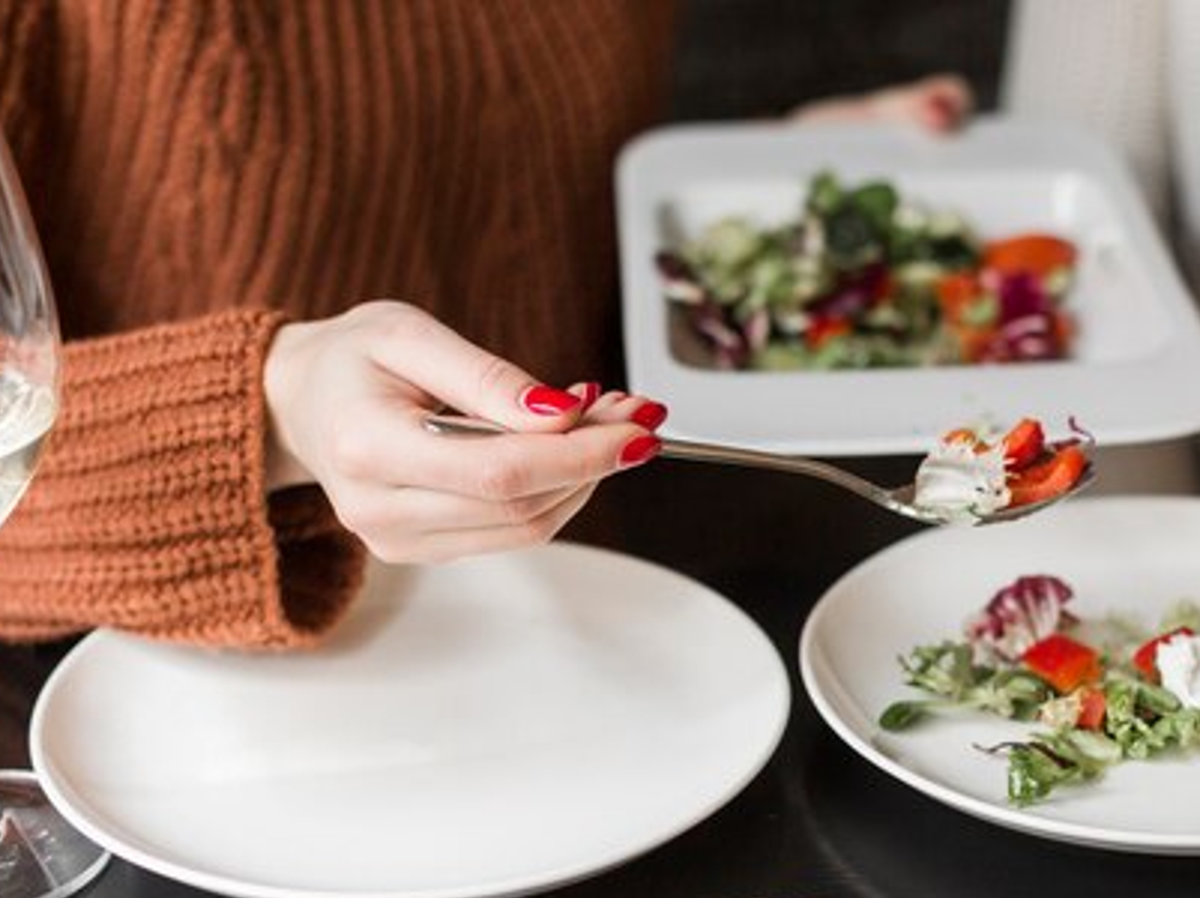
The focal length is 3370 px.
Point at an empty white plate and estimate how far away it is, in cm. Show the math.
Location: (420, 737)
Opposite edges: (43, 779), (785, 689)
Size in pixels = √((785 − 43)² + (779 − 689)²) = 747 px
Actual size ≈ 26.7 cm
Distance from the camera = focal length × actual size / size in pixels = 3370 × 26.7 / 747 = 120.5 cm
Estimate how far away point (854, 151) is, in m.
1.803
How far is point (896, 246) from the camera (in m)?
1.711
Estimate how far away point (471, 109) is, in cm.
170.3
